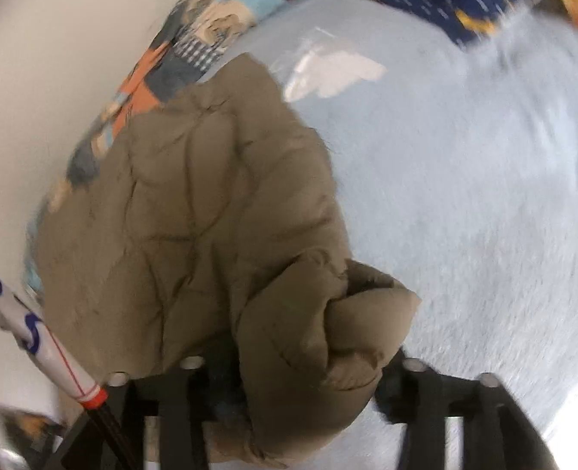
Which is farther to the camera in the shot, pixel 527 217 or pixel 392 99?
pixel 392 99

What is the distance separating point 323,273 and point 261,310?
0.026 metres

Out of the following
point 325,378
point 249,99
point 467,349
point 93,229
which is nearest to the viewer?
point 325,378

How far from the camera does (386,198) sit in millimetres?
178

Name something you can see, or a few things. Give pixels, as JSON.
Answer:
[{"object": "olive quilted jacket", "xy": [203, 214]}]

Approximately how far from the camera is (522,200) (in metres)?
0.122

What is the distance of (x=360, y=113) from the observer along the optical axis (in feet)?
0.729

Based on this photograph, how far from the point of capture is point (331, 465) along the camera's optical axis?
0.401ft

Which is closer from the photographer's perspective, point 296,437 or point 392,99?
point 296,437

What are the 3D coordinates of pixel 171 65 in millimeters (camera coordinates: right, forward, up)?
(-287, 497, 409)

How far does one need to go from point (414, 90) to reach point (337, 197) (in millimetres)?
134

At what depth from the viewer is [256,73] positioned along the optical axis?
188 millimetres

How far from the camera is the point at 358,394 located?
69 millimetres

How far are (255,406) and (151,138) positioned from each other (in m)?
0.212

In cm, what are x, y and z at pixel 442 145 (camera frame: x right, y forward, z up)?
(11.6, 16.8, 6.9)

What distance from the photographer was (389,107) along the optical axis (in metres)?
0.208

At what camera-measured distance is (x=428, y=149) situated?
0.173 m

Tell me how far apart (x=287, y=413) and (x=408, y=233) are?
0.132 m
